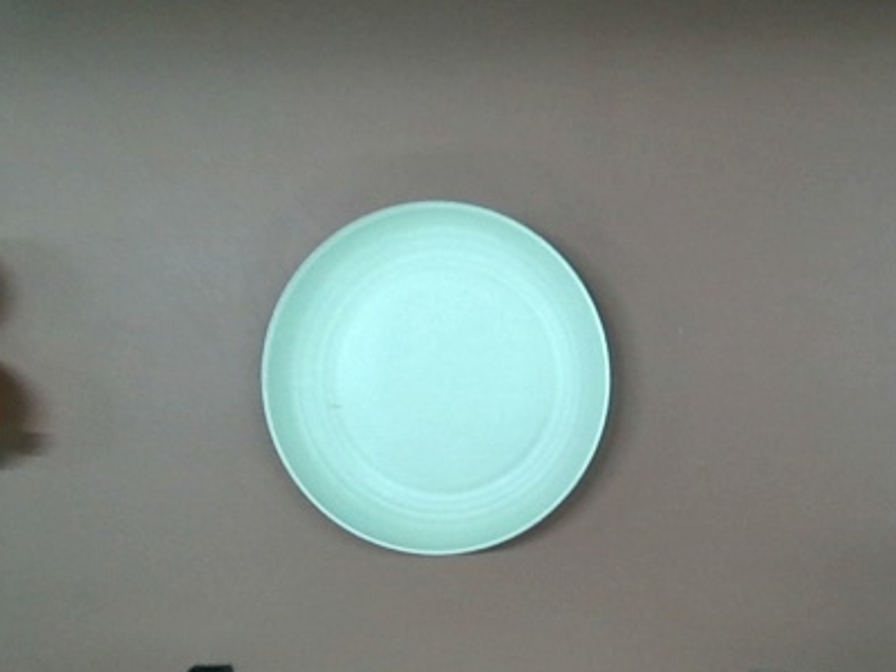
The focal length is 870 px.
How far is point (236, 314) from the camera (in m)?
0.592
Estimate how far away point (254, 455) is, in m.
0.591
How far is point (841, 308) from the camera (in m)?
0.561
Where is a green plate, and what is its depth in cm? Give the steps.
Location: (440, 359)
Edge pixels: (312, 254), (559, 501)
Size in the image = √((559 − 312)² + (501 − 254)²) = 349 px
Physical size ≈ 22.9 cm
Depth = focal length × physical size / size in the image = 870 × 22.9 / 349 = 57.1 cm
